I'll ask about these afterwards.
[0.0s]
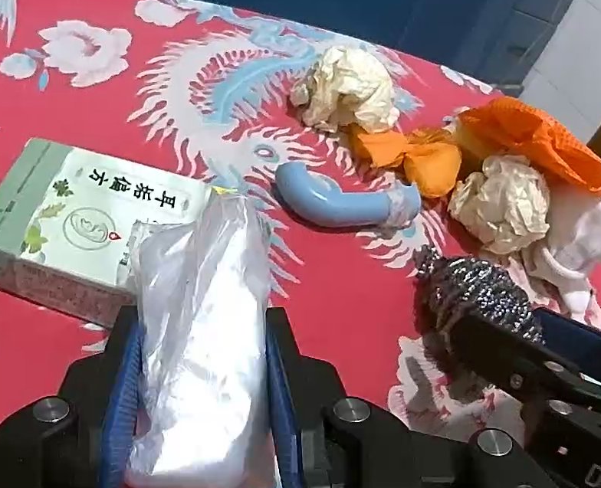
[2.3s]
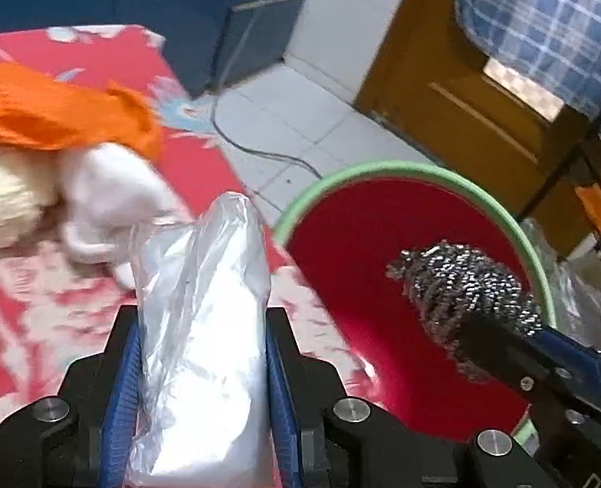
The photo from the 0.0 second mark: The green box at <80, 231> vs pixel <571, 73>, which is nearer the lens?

The green box at <80, 231>, by the look of it.

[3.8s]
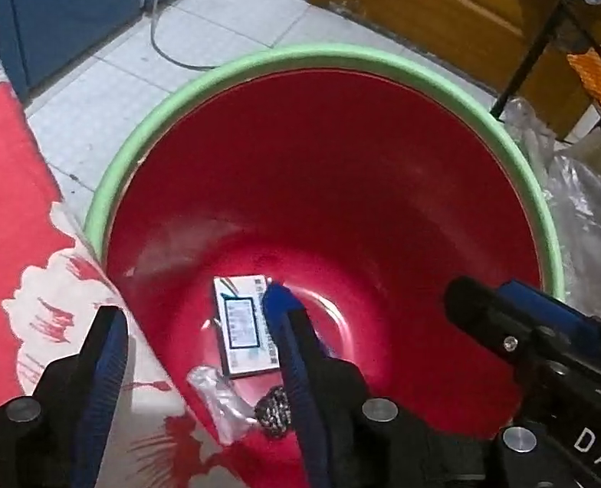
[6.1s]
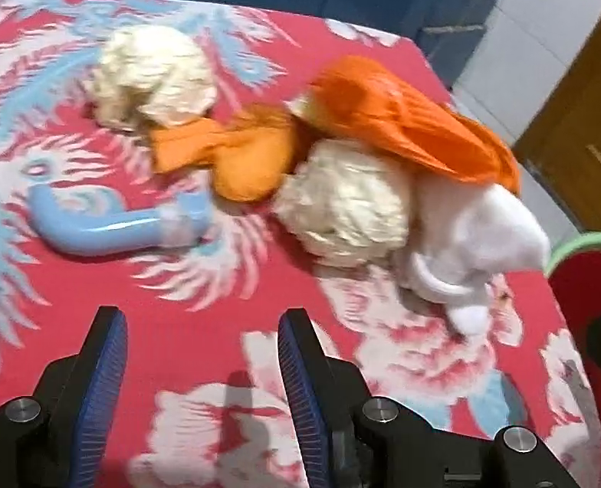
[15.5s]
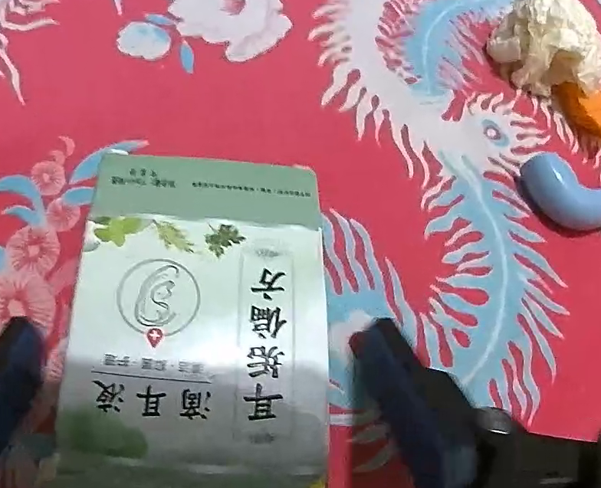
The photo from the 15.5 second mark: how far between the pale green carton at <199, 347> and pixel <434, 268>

roughly 8.1 cm

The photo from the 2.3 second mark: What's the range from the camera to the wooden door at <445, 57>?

125.5 cm.

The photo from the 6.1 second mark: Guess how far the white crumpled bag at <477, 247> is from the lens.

About 18.1 cm.

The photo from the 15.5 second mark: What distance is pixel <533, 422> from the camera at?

Roughly 12.6 cm.

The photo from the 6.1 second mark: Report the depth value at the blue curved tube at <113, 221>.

About 16.8 cm.

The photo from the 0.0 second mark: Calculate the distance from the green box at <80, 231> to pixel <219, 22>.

Roughly 23.1 cm.

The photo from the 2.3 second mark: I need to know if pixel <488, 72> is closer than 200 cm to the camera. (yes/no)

yes

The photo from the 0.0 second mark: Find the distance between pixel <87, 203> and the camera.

I'd say 15.1 cm.

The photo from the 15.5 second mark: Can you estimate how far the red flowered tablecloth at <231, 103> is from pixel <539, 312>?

I'd say 13.0 cm.

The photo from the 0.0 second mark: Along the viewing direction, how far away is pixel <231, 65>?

Its depth is about 28.2 cm.

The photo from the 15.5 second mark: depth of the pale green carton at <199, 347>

I'd say 9.4 cm.

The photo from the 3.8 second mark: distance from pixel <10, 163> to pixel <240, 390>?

I'd say 29.3 cm.

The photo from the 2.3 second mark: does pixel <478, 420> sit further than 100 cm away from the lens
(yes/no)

no

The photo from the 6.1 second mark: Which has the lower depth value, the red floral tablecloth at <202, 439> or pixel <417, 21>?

Going with the red floral tablecloth at <202, 439>.

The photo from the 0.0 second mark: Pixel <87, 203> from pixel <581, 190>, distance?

Estimated: 25.1 cm.

